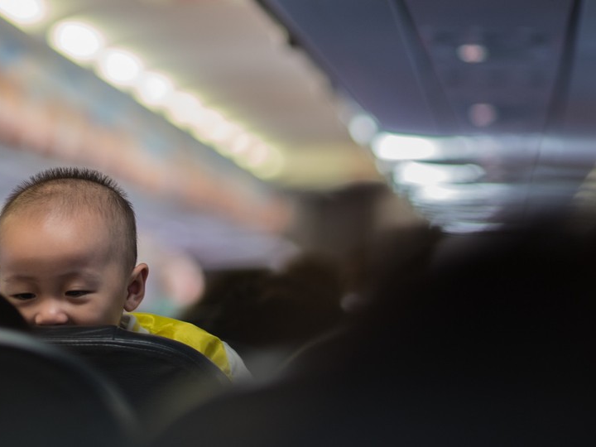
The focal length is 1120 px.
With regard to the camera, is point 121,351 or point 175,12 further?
point 175,12

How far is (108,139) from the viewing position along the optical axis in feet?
33.3

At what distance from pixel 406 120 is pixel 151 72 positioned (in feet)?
7.96

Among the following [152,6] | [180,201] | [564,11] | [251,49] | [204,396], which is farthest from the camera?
[180,201]

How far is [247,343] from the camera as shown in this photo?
3.12m

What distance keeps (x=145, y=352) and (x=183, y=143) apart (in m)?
12.0

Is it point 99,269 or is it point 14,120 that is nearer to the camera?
point 99,269

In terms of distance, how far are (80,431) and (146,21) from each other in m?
7.71

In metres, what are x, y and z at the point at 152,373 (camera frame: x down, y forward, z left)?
(0.16, 1.17, 0.15)

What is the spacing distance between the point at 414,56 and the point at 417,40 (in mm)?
446

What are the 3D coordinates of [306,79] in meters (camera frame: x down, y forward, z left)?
(-1.53, 11.89, -0.09)

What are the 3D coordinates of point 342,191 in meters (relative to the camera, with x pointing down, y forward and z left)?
(-0.63, 22.45, -0.88)

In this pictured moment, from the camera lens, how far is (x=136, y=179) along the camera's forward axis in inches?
436

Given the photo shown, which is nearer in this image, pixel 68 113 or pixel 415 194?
pixel 68 113

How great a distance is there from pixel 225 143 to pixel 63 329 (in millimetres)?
13277

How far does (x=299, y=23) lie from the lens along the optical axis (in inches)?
207

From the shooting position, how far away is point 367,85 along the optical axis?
23.4 ft

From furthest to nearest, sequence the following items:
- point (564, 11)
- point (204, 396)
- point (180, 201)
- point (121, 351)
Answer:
point (180, 201) → point (564, 11) → point (121, 351) → point (204, 396)

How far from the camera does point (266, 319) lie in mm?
3277

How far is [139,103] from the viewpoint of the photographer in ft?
36.2

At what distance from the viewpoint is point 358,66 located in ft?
21.2

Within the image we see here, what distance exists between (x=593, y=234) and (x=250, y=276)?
303 centimetres

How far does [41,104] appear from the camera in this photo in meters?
8.77
